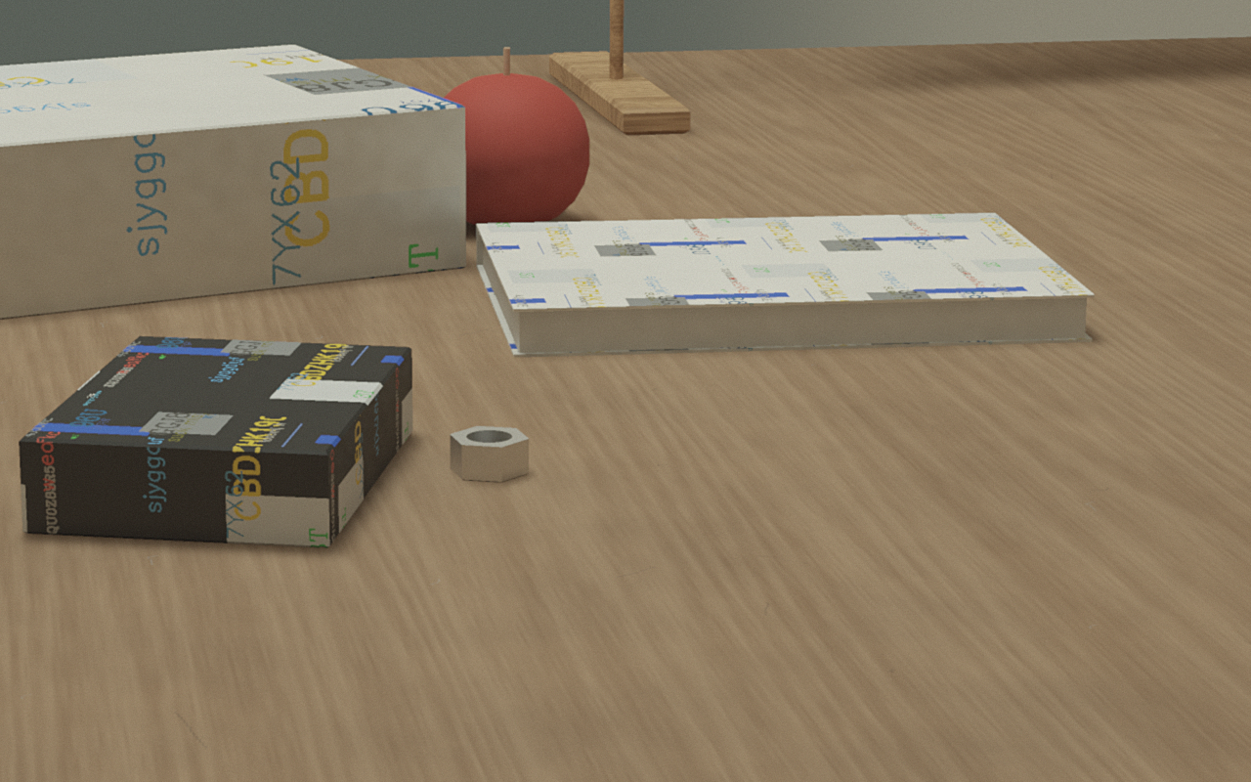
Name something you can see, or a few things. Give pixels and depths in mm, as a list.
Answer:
- nut [489,454]: 847 mm
- book [774,284]: 1010 mm

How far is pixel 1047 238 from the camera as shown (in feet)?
3.80

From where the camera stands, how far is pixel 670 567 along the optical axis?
0.78 m

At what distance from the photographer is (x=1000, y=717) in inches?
26.79

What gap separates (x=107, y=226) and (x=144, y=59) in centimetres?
16.1

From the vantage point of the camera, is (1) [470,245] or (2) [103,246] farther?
(1) [470,245]

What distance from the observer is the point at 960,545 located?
0.80m

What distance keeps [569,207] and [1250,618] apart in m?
0.51

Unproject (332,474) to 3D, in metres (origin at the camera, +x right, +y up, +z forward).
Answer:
(-0.075, -0.021, 0.791)

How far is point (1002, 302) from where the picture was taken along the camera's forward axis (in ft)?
3.28

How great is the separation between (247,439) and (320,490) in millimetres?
24

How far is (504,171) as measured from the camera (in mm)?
1130

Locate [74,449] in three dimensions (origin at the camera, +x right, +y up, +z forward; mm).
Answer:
(-141, -15, 793)

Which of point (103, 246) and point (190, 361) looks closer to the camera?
point (190, 361)

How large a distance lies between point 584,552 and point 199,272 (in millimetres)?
304

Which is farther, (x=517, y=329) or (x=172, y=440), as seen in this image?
(x=517, y=329)

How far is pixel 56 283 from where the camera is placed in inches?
40.44

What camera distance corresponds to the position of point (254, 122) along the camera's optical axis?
1.05m
